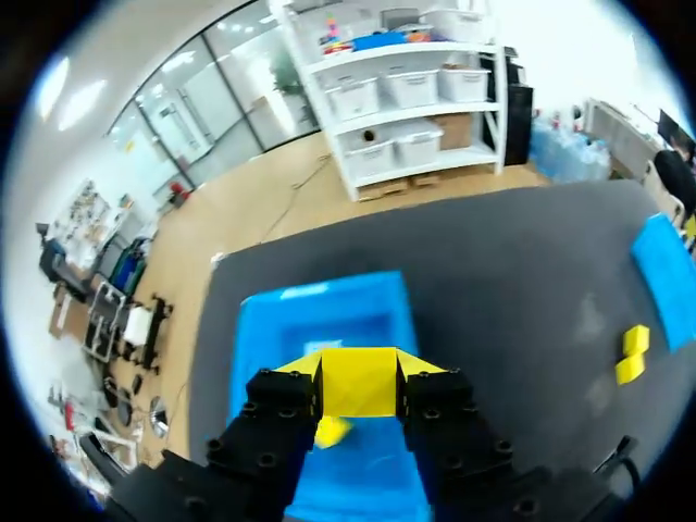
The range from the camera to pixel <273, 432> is 60 mm.
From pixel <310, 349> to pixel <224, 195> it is 2780 mm.
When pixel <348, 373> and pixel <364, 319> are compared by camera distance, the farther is pixel <364, 319>.
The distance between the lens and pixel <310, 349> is 255 mm.
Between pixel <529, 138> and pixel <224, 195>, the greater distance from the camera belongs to pixel <224, 195>.
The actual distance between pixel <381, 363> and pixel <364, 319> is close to 149 mm.
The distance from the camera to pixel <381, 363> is 112 mm.
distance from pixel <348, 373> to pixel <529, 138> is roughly 1968 mm
